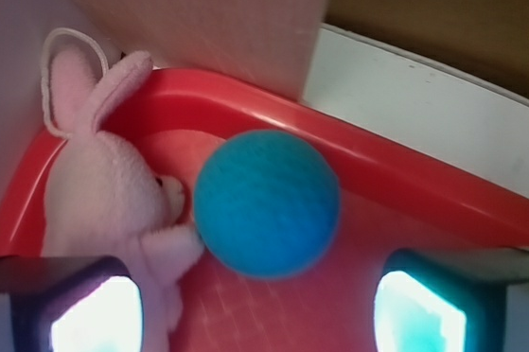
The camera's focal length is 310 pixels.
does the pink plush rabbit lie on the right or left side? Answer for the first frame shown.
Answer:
Left
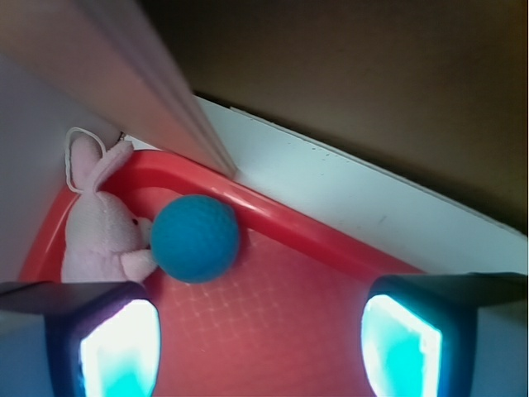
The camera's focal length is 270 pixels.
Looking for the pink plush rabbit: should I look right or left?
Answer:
Left
